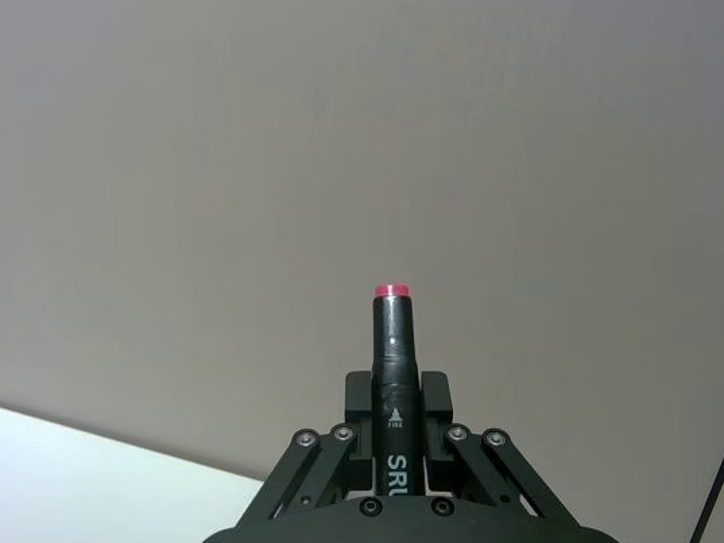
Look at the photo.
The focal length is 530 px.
Prompt: what is distance of the black pen at <393, 357> to the camera
a: 71.0 centimetres b: 15.9 centimetres c: 33.6 centimetres
Response: b

Prompt: In this photo, does the surface at <7, 446> lie less than 20 centimetres from the point the shot was taken from?
a: No b: Yes
Response: a

Prompt: From this vantage point, how far off is the surface at <720, 205>?
a: 23.3 centimetres b: 46.3 centimetres
Response: a

Prompt: How far is the surface at <200, 113> from me, looking through this camera?
a: 128.1 centimetres b: 60.6 centimetres c: 271.1 centimetres d: 28.6 centimetres
Response: d

Prompt: Tell me the distance from the camera to the surface at <506, 206>.
a: 25.9 centimetres b: 5.5 centimetres c: 11.9 centimetres
Response: a

Prompt: i need the depth for the surface at <460, 309>
a: 44.5 centimetres b: 28.3 centimetres c: 110.2 centimetres d: 70.1 centimetres
Response: b

